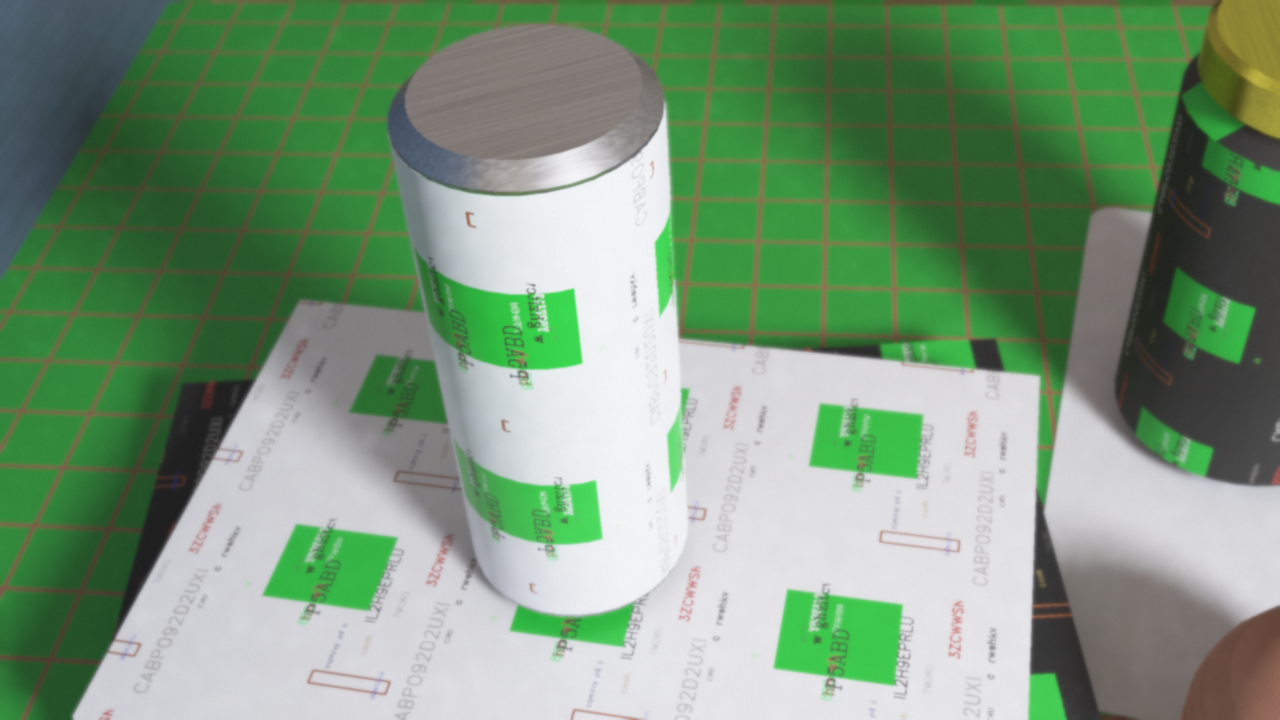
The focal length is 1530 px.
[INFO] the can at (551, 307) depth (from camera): 29.2 cm
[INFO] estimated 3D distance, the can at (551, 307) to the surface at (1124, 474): 22.4 cm
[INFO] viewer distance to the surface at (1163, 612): 40.9 cm
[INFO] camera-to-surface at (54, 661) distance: 41.9 cm
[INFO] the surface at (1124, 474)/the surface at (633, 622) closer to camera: the surface at (633, 622)
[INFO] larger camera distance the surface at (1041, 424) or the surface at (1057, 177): the surface at (1057, 177)
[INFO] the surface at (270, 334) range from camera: 51.0 cm
